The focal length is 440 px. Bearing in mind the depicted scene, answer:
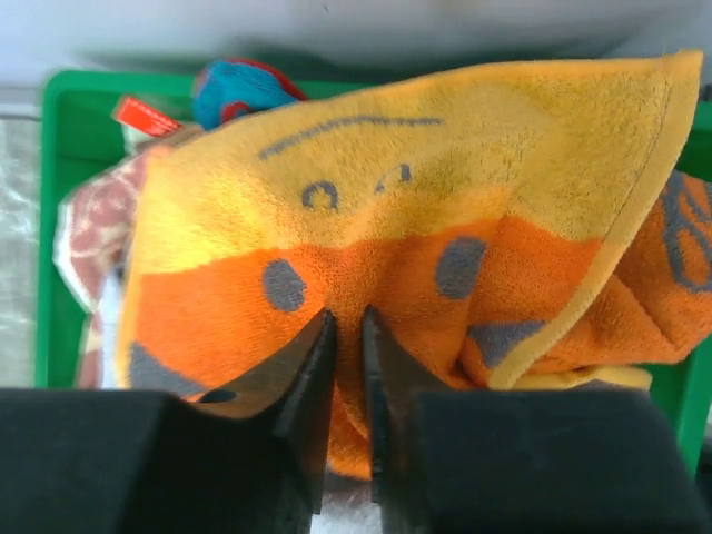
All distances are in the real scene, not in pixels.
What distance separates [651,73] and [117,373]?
0.22m

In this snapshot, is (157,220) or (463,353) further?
(157,220)

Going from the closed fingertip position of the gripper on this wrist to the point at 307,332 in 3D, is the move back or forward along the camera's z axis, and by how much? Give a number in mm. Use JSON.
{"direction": "back", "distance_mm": 31}

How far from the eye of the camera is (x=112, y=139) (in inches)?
11.46

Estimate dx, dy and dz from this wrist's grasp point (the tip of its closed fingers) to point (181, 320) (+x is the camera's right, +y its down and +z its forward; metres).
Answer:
(-0.064, 0.003, 0.017)

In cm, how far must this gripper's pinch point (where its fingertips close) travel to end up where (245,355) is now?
3.9

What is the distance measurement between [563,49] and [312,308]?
0.529 ft

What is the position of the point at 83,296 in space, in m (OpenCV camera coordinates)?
(-0.184, 0.021, 0.285)

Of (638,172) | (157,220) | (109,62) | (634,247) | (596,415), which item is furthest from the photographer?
(109,62)

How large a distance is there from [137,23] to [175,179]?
85 mm

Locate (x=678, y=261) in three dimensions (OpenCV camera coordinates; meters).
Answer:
(0.111, -0.001, 0.153)

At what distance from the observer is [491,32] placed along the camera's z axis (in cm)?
18.3

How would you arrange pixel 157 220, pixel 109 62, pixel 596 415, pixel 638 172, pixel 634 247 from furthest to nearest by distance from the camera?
pixel 109 62 > pixel 157 220 > pixel 634 247 > pixel 638 172 > pixel 596 415

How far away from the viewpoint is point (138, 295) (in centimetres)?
17.9

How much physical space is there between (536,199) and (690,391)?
0.408 feet

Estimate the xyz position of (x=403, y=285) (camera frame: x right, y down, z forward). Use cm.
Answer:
(1.3, 0.7, 14.4)

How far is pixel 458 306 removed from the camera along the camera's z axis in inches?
5.66

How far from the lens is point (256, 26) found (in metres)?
0.20

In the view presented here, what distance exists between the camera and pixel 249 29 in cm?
19.8

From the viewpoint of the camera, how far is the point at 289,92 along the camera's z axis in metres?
0.21

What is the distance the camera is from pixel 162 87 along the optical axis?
0.24 meters

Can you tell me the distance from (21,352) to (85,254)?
0.17m

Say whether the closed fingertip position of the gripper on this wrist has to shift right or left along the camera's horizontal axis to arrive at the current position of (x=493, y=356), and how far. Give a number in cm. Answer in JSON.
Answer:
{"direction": "right", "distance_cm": 4.7}

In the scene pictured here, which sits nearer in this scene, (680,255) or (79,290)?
(680,255)

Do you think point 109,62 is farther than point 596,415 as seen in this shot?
Yes

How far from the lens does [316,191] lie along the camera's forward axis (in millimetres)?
154
